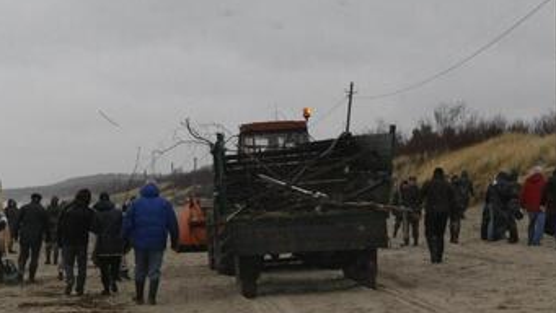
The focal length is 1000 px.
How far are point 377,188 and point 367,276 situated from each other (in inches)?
57.9

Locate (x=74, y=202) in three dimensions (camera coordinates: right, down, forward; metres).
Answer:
(-3.32, 0.76, 16.03)

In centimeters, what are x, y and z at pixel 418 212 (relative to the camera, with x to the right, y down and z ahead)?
(275, 111, 1994)

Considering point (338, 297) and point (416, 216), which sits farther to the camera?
point (416, 216)

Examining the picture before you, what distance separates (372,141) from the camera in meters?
16.4

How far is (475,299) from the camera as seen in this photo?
522 inches

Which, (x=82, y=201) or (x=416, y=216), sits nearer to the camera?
(x=82, y=201)

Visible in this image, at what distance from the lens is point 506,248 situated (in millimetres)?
22042

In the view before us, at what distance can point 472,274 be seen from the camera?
16.7m

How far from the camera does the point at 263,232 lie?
572 inches

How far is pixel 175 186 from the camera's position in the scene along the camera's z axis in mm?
76505

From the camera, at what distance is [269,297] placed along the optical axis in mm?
14987

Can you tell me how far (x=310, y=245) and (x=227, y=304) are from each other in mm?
1481

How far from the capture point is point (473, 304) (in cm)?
1274

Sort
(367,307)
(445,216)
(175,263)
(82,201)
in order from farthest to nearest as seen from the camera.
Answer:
(175,263)
(445,216)
(82,201)
(367,307)

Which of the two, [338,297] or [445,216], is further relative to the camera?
[445,216]

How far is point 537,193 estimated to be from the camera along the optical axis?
72.2 ft

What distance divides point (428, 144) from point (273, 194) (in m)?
44.8

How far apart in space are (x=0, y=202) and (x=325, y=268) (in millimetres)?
12998

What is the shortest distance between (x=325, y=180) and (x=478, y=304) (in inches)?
161

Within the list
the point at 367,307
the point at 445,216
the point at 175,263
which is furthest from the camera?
the point at 175,263

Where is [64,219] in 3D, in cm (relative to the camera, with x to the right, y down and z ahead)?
(-349, 103, 1610)

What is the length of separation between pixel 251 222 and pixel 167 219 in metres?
1.24
